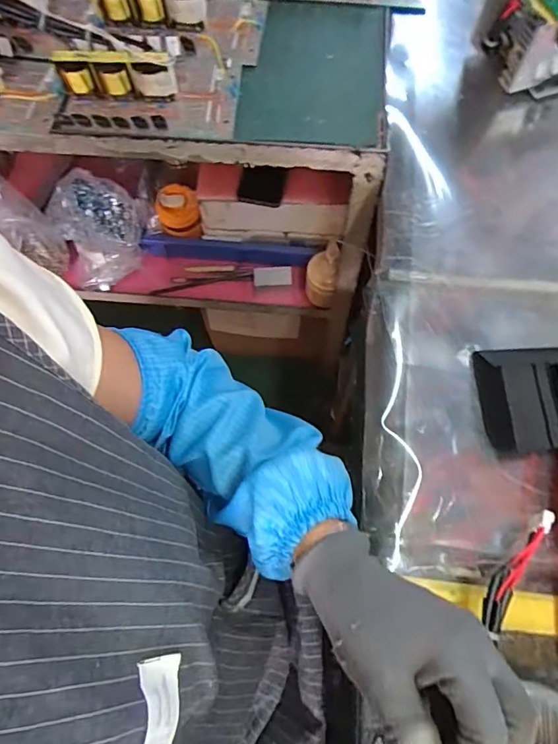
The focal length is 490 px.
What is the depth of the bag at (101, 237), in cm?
93.6
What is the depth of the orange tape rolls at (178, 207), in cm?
93.9
